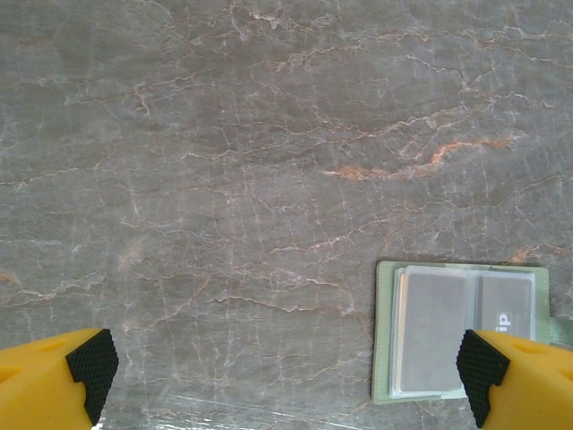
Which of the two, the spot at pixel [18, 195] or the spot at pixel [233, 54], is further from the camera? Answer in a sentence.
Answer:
Of the spot at pixel [18, 195] and the spot at pixel [233, 54], the more remote from the camera is the spot at pixel [233, 54].
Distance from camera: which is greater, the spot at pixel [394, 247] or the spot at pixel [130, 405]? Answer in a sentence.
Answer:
Of the pair the spot at pixel [394, 247] and the spot at pixel [130, 405], the one farther out is the spot at pixel [394, 247].
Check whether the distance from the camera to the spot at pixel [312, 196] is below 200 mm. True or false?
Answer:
false
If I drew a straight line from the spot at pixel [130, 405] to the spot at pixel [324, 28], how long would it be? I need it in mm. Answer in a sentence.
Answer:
A string stretched from the spot at pixel [130, 405] to the spot at pixel [324, 28] would measure 295 mm.
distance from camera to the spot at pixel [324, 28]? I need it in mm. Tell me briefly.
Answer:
The depth of the spot at pixel [324, 28] is 265 mm.
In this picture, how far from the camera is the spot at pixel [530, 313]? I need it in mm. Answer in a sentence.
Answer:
The camera depth at the spot at pixel [530, 313] is 290 mm.
